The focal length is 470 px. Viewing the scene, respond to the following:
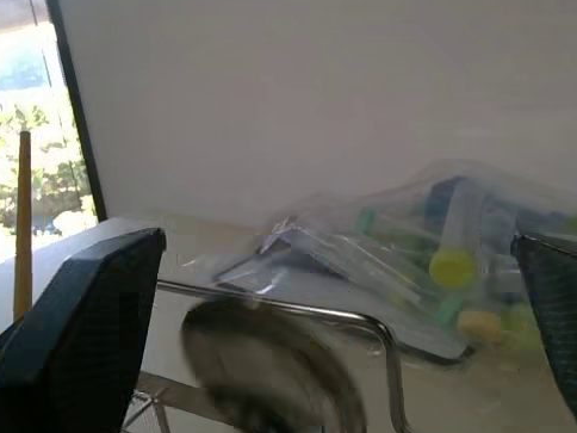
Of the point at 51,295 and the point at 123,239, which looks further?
the point at 123,239

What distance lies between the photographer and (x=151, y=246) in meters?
0.092

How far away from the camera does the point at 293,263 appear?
1.696 ft

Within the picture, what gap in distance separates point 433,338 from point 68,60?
79.9cm

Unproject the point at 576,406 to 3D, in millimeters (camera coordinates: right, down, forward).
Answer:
(48, 32, 81)

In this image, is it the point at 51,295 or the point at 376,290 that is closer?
the point at 51,295

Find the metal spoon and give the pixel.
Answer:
(273, 396)

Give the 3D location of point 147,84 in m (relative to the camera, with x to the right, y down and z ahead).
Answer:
(-0.241, -0.226, 0.789)

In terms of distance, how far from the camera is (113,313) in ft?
0.236

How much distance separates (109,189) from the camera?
0.917m

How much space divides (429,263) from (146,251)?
350mm

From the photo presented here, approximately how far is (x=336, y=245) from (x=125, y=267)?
1.352 ft

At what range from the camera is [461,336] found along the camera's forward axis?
377mm

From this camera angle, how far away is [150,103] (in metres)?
0.798

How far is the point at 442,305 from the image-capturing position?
39.1 cm

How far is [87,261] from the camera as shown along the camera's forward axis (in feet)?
0.242

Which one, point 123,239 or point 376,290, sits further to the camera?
point 376,290
